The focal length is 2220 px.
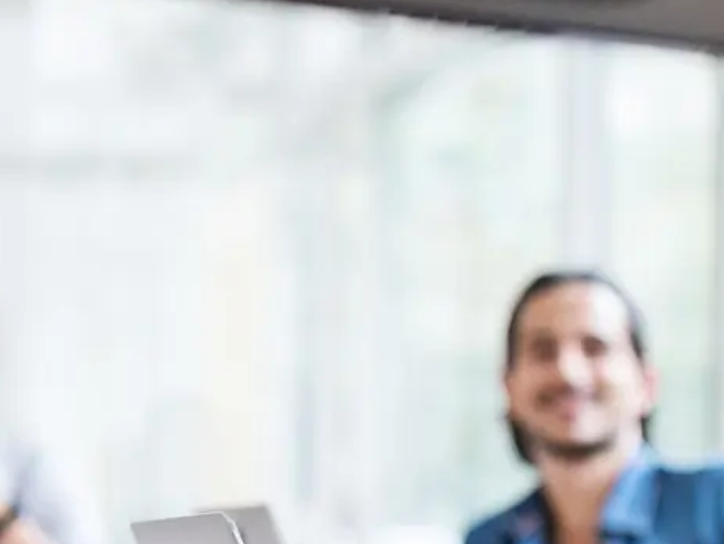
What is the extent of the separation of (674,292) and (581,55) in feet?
1.73

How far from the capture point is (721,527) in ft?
8.59

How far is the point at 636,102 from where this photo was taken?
452cm

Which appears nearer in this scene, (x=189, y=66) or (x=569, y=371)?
(x=569, y=371)

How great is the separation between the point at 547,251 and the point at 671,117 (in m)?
0.65

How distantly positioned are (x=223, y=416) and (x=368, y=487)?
17.5 inches

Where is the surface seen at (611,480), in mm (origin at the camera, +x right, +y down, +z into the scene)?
(301, 254, 2764)

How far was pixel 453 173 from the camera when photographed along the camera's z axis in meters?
5.61

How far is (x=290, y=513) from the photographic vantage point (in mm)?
5333

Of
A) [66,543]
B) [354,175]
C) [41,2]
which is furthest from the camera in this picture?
[354,175]

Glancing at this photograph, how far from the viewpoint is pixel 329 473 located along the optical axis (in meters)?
5.86

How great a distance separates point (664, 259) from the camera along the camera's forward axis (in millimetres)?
4404

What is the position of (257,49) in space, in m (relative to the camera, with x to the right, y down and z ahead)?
(-0.27, -0.57, 5.69)

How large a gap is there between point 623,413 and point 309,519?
2.65 m

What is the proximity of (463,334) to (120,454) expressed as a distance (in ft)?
2.97

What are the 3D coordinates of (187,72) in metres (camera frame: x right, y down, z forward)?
(-0.44, -0.50, 5.55)

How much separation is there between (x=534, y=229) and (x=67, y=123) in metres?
1.10

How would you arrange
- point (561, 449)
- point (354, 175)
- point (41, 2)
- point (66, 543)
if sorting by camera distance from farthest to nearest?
point (354, 175)
point (41, 2)
point (66, 543)
point (561, 449)

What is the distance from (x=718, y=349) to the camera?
4.06m

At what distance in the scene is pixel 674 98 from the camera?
435 cm

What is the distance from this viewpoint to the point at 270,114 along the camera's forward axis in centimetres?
570

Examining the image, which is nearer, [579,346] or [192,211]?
[579,346]
